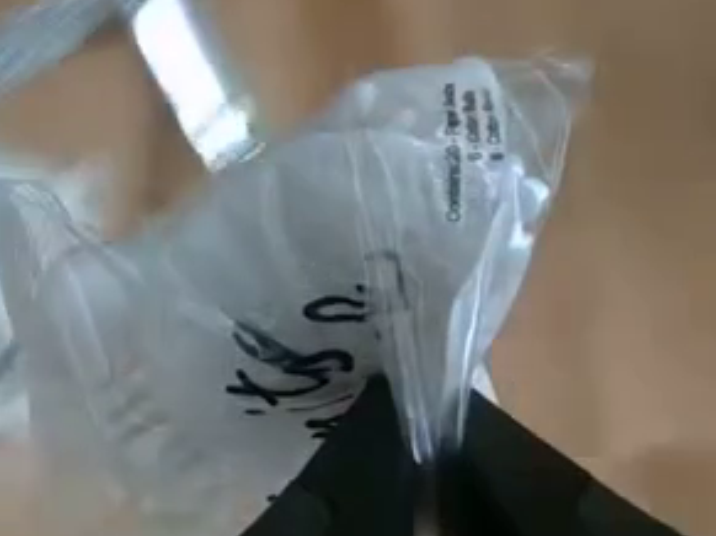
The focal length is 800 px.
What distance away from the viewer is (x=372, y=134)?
10.6 cm

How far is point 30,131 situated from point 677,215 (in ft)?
0.664

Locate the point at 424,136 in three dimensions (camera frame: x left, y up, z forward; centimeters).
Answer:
(-0.9, 1.8, 10.7)

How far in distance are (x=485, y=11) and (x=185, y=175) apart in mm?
129

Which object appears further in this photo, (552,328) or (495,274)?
(552,328)

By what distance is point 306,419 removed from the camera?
11.7cm

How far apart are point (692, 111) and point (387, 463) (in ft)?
0.775

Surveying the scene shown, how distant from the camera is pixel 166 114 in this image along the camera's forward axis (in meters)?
0.252

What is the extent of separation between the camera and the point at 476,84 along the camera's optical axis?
0.114 m

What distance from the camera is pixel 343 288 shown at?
107 mm

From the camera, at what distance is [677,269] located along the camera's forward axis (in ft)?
0.783

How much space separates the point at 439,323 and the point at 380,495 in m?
0.031

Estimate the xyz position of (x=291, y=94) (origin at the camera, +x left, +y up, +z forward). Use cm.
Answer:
(2.2, 5.7, 26.1)

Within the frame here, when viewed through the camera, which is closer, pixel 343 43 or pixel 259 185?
pixel 259 185

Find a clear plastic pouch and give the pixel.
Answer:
(284, 320)

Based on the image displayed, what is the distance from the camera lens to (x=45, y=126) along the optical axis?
0.245 metres

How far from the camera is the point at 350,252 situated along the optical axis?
0.347 feet

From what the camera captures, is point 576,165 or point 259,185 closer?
point 259,185
